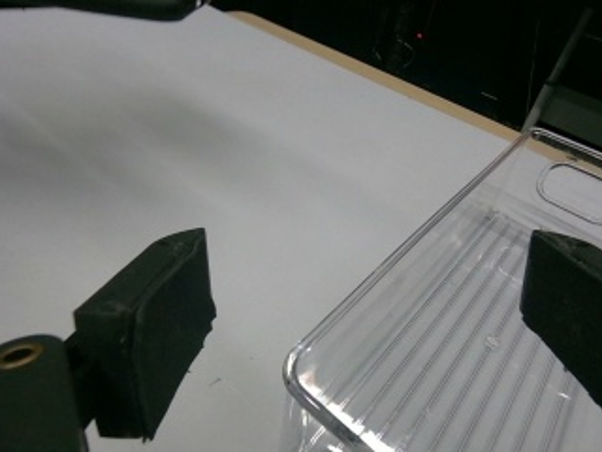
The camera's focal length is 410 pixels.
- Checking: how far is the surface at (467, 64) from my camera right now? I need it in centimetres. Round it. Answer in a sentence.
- Along the camera's viewing axis, the surface at (467, 64) is 183 centimetres out.
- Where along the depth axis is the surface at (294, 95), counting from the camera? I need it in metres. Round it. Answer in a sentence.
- In camera coordinates, the surface at (294, 95) has a depth of 0.43 metres.
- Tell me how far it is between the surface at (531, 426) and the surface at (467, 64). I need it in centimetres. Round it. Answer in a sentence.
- Taking depth into account, the surface at (531, 426) and the surface at (467, 64) are 196 centimetres apart.
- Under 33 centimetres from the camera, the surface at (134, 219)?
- yes
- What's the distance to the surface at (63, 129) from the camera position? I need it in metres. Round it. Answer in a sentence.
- Seen from the camera, the surface at (63, 129) lies at a depth of 0.33 metres.
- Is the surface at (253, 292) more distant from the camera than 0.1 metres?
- yes
